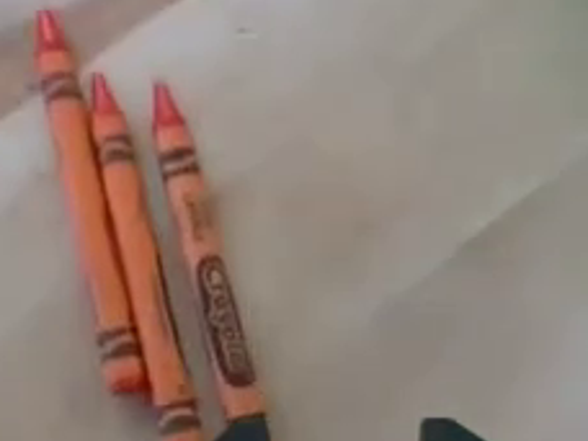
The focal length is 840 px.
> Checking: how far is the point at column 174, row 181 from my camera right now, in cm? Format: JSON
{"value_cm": 18.6}
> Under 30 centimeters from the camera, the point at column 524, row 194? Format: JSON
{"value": true}
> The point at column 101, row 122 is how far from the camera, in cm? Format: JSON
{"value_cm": 18.9}
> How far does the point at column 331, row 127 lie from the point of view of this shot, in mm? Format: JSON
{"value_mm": 196}
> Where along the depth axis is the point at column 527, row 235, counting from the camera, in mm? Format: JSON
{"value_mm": 190}
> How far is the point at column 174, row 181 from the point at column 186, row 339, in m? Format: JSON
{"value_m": 0.035}
